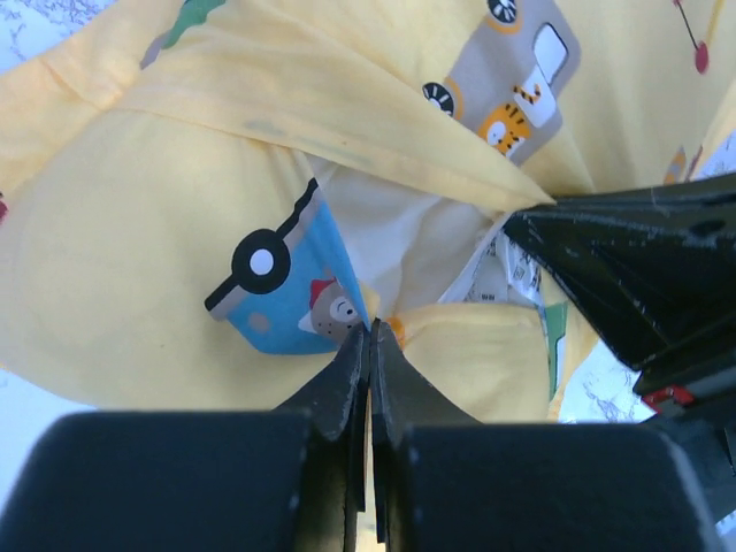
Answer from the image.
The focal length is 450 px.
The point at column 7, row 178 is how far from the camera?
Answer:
Its depth is about 15.1 cm.
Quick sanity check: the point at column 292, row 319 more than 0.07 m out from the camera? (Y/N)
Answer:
Y.
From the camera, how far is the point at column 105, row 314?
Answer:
The camera is 14.0 cm from the point at column 105, row 314.
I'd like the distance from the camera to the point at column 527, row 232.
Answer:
The depth is 18.0 cm.
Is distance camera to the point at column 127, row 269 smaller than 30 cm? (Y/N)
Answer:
Y.
